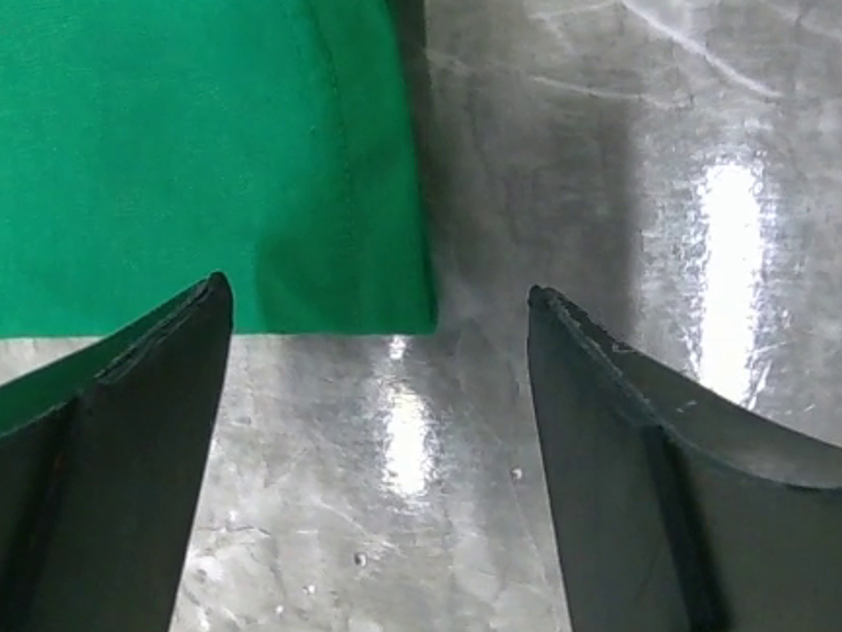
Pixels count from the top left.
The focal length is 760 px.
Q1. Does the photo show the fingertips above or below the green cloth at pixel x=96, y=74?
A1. below

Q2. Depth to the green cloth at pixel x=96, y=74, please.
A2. 172 mm

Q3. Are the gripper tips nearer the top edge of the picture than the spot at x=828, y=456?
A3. yes

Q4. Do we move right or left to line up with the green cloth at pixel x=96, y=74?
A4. left

